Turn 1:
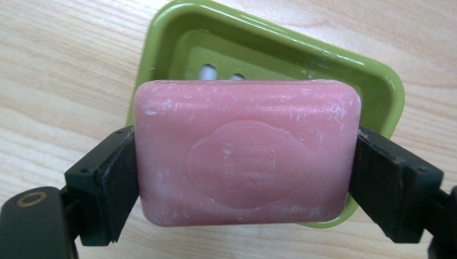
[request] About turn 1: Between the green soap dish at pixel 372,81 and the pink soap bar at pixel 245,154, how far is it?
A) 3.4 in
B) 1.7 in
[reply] A) 3.4 in
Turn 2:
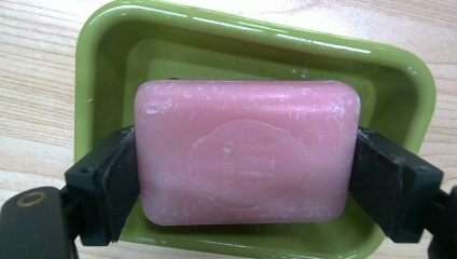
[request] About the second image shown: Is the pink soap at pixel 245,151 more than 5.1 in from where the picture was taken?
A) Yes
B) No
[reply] B) No
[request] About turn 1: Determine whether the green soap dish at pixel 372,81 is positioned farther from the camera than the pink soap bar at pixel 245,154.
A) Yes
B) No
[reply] A) Yes
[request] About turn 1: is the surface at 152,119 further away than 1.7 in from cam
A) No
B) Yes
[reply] B) Yes
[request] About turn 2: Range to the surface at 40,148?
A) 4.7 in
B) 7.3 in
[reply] A) 4.7 in
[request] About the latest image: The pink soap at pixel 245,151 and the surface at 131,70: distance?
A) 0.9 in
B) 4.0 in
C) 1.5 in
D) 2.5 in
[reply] D) 2.5 in
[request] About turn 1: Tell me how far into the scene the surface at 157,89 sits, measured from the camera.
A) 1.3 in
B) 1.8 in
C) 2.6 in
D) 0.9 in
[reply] C) 2.6 in
